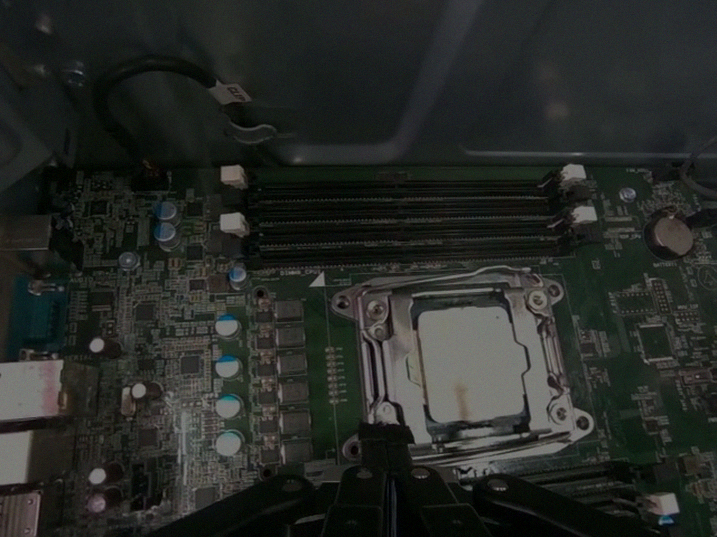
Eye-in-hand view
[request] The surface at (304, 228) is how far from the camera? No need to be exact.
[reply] Maybe 19 cm.
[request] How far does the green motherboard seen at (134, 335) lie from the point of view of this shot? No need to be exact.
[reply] Somewhere near 17 cm.
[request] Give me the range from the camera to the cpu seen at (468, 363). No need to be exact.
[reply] It's 17 cm away.
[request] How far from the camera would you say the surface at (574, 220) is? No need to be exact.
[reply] 19 cm, roughly.
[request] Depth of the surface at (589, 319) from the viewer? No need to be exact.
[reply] Its depth is about 20 cm.
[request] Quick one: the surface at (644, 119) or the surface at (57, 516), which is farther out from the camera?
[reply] The surface at (644, 119), by depth.
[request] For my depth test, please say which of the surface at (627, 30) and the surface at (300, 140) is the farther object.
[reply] The surface at (300, 140) is the farther one.
